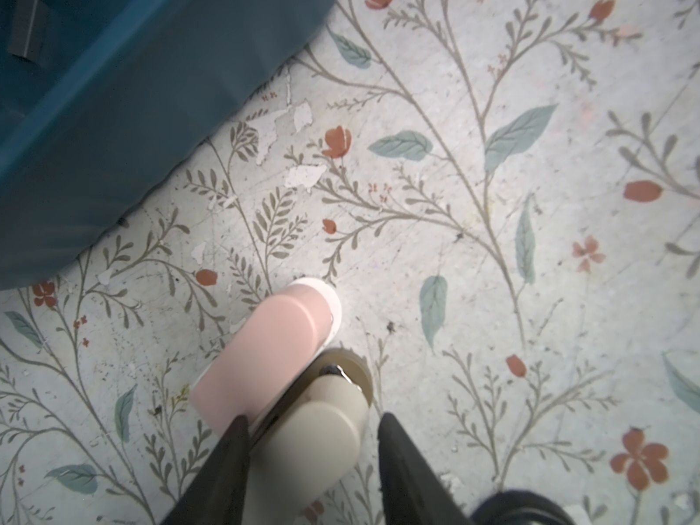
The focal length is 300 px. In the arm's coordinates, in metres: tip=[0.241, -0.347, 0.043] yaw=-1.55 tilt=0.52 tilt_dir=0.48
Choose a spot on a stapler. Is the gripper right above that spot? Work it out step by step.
Stapler: at (279, 359)
Where the gripper would land: (310, 432)
Error right in the picture: about -0.009 m
Error up in the picture: about 0.023 m
Picture right, in the arm's axes = (cos(yaw), sin(yaw)) = (cos(-1.55), sin(-1.55)) = (0.021, -1.000)
Picture up, in the arm's axes = (-sin(yaw), cos(yaw)) = (1.000, 0.021)
Move = error right * picture right + error up * picture up = -0.009 * (0.021, -1.000) + 0.023 * (1.000, 0.021) = (0.023, 0.009) m
Goal = tip + move = (0.241, -0.347) + (0.023, 0.009) = (0.264, -0.338) m
Distance to move = sqrt(0.023^2 + 0.009^2) = 0.025 m
Lined up (within 0.02 m)? 0.025 >= 0.02, so no
